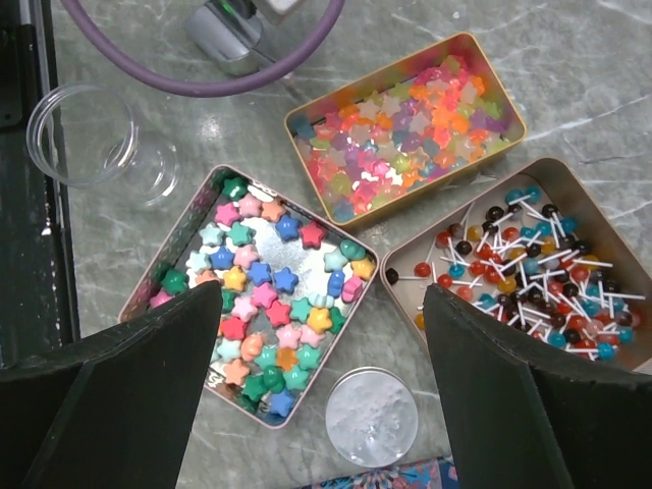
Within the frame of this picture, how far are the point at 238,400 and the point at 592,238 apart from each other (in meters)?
0.34

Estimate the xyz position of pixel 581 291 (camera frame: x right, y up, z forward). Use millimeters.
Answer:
(226, -45, 363)

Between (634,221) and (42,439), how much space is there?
0.46 m

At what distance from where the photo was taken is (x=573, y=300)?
35.6 cm

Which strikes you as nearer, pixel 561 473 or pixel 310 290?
pixel 561 473

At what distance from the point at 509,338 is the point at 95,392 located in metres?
0.09

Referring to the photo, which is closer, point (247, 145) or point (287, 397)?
point (287, 397)

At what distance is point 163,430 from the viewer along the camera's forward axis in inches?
3.99

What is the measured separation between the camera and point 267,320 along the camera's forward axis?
1.236 ft

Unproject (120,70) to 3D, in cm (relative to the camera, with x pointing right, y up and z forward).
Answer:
(-22.8, 18.4, 42.4)

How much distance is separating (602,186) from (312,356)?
0.32 meters

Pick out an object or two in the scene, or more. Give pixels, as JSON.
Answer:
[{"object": "clear empty jar", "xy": [82, 133]}]

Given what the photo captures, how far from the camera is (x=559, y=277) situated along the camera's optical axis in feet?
1.19

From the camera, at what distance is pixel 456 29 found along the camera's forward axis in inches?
16.25

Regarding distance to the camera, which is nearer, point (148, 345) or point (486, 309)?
point (148, 345)

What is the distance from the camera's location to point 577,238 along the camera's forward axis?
1.233ft

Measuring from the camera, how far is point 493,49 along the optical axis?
0.41 metres

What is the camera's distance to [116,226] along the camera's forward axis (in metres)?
0.40
